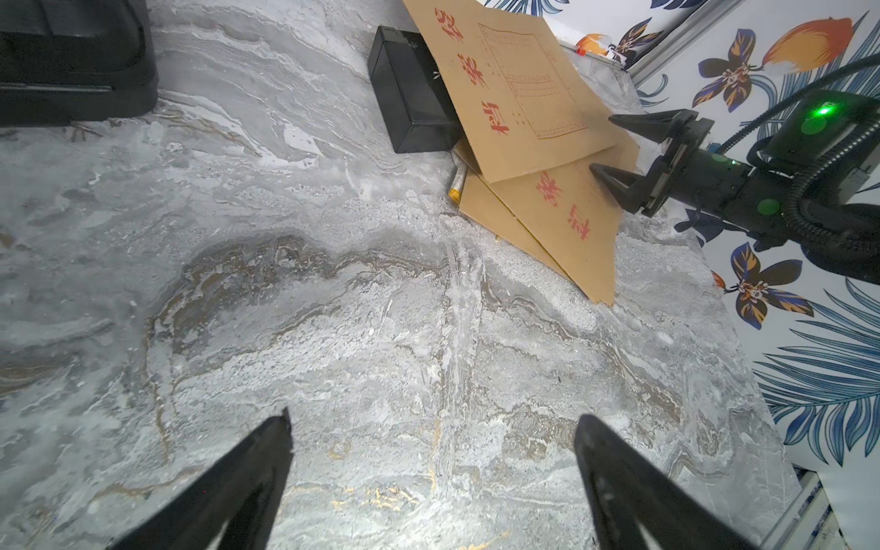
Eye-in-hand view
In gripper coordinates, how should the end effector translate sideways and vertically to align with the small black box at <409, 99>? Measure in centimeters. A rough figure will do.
2 centimeters left, 8 centimeters up
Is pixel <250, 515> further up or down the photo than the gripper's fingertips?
down
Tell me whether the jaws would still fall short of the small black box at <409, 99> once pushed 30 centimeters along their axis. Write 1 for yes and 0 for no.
0
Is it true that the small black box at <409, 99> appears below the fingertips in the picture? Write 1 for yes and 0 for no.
0
